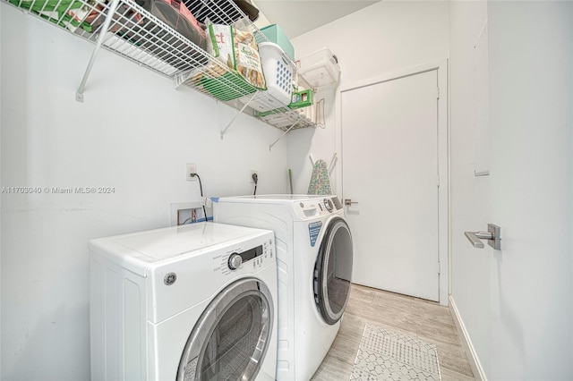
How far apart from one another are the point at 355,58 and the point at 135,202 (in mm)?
2460

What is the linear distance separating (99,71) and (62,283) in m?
1.00

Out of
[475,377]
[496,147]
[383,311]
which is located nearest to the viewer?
[496,147]

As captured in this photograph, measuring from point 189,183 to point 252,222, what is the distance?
23.6 inches

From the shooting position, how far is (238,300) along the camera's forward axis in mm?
811

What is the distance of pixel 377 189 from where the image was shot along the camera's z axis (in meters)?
2.08

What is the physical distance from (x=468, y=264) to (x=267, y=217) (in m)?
1.32

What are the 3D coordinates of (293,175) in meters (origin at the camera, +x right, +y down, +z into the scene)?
(0.09, -0.19, 2.59)

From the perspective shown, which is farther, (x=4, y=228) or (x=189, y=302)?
(x=4, y=228)

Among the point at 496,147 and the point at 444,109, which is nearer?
the point at 496,147

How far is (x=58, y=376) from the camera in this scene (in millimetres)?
855

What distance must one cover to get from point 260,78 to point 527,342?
155cm

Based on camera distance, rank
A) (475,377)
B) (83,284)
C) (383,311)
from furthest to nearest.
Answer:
(383,311)
(475,377)
(83,284)

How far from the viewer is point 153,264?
23.1 inches

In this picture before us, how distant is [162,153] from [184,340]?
1.04m

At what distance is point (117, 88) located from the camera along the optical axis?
1.06 meters

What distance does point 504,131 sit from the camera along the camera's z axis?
54 cm

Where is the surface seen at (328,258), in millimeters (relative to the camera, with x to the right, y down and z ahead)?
(233, 379, 1124)

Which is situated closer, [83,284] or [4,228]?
[4,228]

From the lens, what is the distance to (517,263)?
1.72ft

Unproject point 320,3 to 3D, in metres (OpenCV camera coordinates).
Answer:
(0.36, -1.95, 2.09)

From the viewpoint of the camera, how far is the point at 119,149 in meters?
1.06

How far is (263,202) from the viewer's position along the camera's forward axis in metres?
1.12
